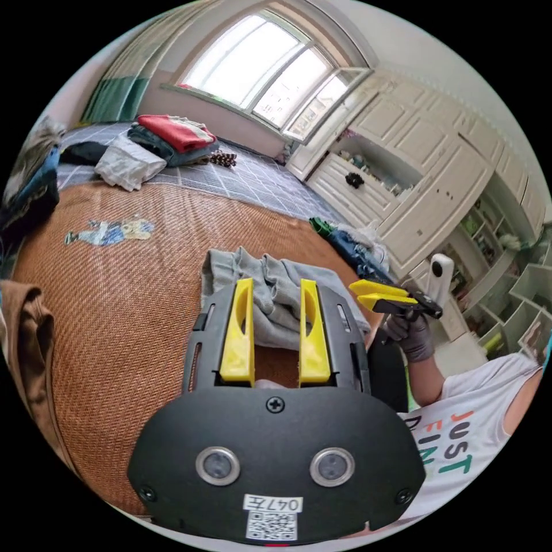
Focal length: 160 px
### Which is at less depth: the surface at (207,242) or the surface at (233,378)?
surface at (233,378)

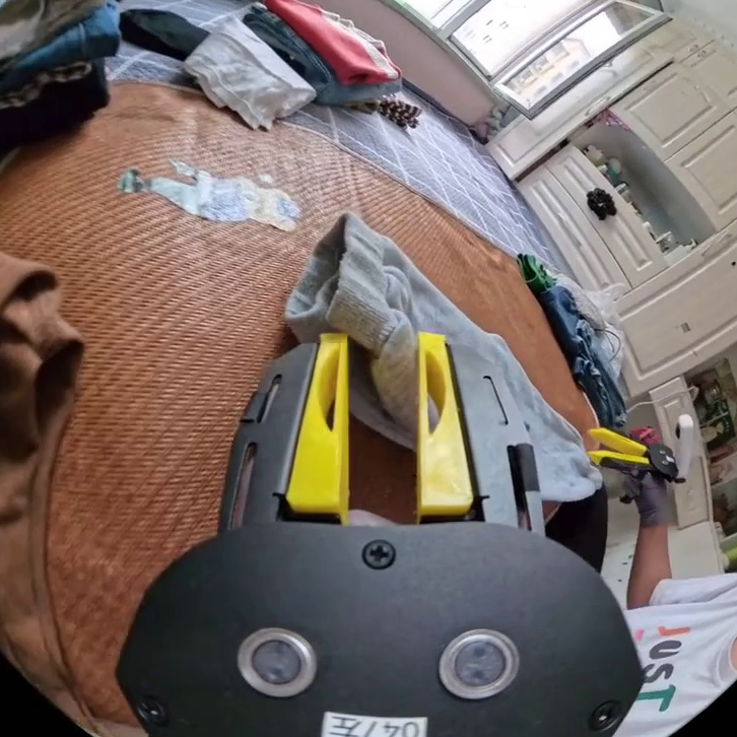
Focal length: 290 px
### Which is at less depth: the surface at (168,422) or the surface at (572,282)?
surface at (168,422)

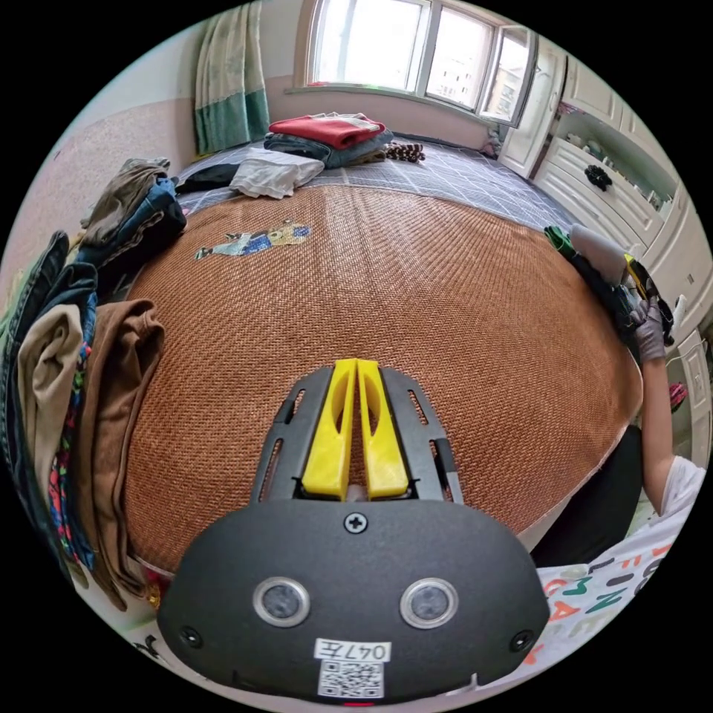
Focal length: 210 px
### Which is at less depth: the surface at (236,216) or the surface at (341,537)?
surface at (341,537)

